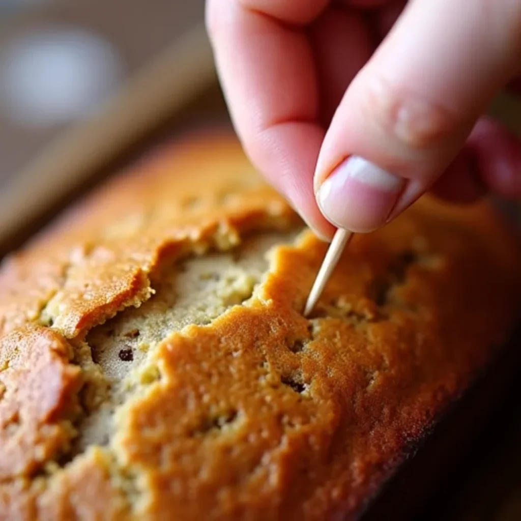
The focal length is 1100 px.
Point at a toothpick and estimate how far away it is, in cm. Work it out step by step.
Position in the image: (327, 266)
Opposite edges: (305, 316), (345, 230)
Apparent size = √((345 - 305)² + (316 - 230)²) = 95 px
Real size ≈ 1.5 cm
Depth = focal length × real size / apparent size = 1100 × 1.5 / 95 = 17.4 cm
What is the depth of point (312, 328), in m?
0.177
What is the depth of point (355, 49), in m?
0.200
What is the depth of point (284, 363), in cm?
16.9
